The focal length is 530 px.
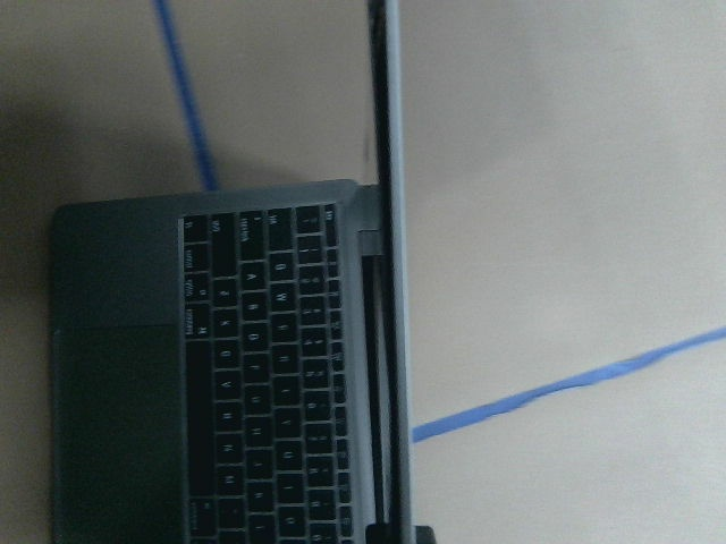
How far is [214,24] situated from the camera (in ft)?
1.221

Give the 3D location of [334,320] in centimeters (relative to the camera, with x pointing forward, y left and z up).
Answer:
(29.2, 1.6, -2.5)

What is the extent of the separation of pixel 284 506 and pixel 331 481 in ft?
0.101

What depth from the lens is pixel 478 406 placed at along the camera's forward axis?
350 mm

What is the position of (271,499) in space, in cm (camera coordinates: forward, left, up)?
(28.9, 5.0, -12.3)

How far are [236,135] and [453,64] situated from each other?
0.160m

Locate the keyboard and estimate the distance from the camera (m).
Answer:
(272, 364), 0.297 m

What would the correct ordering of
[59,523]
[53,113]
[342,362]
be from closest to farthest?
[342,362], [59,523], [53,113]

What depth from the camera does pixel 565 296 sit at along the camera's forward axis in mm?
358

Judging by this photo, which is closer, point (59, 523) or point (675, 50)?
point (59, 523)

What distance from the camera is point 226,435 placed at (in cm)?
30.1

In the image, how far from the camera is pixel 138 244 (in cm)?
33.1

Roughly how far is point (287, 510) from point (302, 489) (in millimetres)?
14

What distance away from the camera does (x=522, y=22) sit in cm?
37.5

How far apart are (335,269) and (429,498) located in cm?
16.8

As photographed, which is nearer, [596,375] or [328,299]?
[328,299]

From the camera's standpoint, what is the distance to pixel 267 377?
297mm

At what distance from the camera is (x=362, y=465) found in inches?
11.12
